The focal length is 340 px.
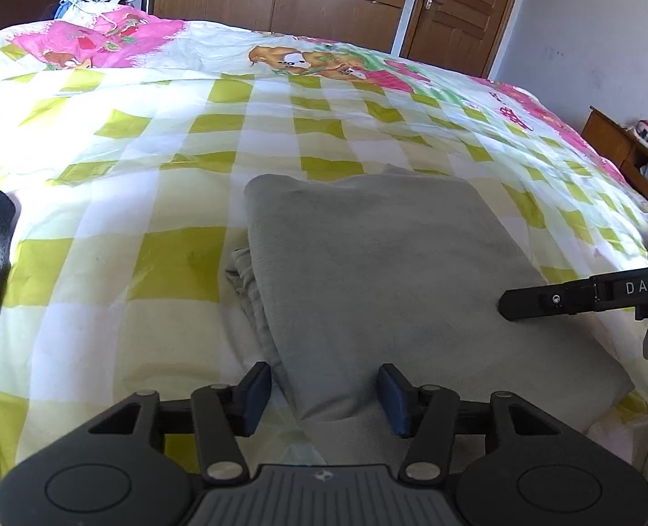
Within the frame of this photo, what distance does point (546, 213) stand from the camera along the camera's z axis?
33.3 centimetres

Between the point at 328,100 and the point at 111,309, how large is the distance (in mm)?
408

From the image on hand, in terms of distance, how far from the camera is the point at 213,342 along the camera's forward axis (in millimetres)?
158

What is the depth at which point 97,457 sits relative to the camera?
51mm

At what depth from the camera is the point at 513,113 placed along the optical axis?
0.71 meters

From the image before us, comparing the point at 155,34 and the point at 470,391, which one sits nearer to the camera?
the point at 470,391

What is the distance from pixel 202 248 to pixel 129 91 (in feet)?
0.99

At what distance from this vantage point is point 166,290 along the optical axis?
0.566 feet

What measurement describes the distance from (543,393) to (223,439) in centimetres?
16.2

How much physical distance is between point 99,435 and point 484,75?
348.7 centimetres

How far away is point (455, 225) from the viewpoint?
21.2 cm

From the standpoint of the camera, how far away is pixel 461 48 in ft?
7.83

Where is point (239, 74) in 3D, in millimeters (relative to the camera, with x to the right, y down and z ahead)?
(-142, -327, 503)

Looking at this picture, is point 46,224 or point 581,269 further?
point 581,269

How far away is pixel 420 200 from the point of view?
21.6cm

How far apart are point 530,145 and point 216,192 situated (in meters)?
0.62

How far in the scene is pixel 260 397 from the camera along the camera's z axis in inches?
4.47

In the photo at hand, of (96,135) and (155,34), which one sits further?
(155,34)

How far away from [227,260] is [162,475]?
0.499ft

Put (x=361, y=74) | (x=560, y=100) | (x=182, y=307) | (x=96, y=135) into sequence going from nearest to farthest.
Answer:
1. (x=182, y=307)
2. (x=96, y=135)
3. (x=361, y=74)
4. (x=560, y=100)

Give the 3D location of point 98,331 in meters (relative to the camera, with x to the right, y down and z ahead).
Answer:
(-0.120, 0.033, 0.147)

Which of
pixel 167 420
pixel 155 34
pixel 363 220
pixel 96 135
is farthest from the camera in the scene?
pixel 155 34

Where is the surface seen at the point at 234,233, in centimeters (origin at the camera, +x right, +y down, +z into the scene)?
(-5.7, -1.9, 20.9)
